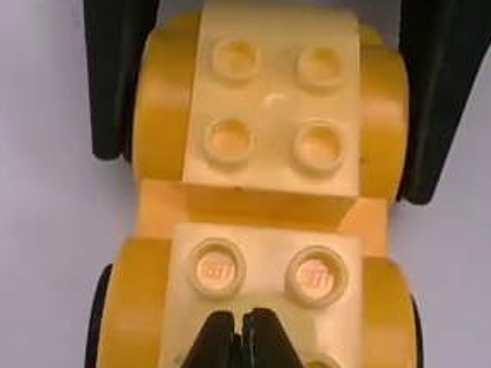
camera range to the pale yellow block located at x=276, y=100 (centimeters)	12.8
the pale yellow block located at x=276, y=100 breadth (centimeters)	3.2
